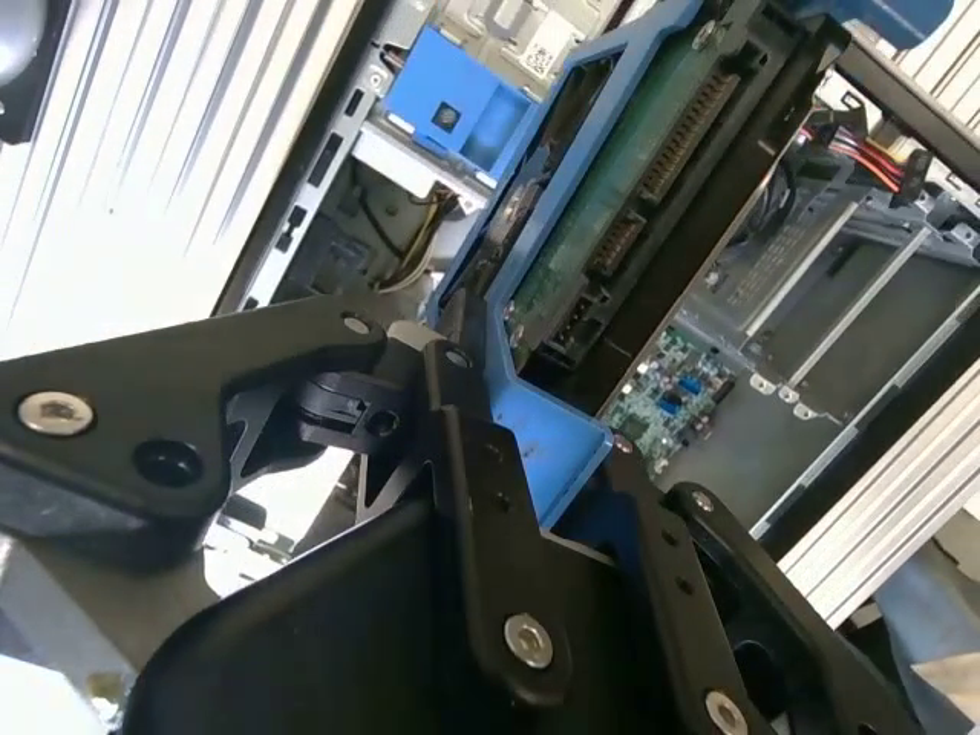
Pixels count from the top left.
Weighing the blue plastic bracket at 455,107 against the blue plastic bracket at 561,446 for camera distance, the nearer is the blue plastic bracket at 561,446.
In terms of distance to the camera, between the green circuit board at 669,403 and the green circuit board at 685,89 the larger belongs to the green circuit board at 669,403.
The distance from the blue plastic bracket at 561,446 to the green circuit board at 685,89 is 79 mm.
